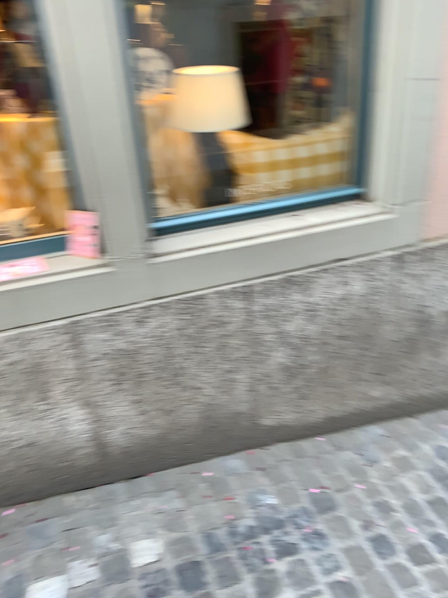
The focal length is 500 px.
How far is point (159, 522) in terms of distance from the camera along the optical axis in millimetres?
1799

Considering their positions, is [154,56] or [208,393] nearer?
[208,393]

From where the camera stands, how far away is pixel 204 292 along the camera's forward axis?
69.5 inches

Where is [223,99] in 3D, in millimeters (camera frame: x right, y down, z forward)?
(-3, -688, 1725)

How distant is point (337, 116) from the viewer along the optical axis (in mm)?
2006

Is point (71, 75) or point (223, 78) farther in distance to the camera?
point (223, 78)

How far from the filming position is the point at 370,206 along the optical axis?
1934 millimetres

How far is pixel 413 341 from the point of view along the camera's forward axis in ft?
7.10

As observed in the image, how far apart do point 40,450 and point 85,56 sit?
4.33 feet

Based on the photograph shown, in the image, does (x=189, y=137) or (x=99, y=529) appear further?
(x=189, y=137)

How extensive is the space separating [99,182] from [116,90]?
0.28 metres

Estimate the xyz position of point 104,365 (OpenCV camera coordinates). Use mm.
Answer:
(-416, 231, 1752)

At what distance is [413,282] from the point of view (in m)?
2.03

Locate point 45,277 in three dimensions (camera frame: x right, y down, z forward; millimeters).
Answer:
(-564, -67, 1583)

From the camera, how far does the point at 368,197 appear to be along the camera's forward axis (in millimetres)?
1975

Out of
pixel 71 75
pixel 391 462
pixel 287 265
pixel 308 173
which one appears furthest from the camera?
pixel 391 462

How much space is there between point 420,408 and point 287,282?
102cm

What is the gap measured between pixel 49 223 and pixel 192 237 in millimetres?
560

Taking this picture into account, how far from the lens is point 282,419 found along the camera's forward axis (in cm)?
212

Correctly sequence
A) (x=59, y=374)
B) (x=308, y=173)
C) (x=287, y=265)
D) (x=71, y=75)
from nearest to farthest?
(x=71, y=75), (x=59, y=374), (x=287, y=265), (x=308, y=173)

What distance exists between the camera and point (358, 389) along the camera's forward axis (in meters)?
2.18

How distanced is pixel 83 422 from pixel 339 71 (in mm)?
1654

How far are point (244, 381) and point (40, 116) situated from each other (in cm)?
124
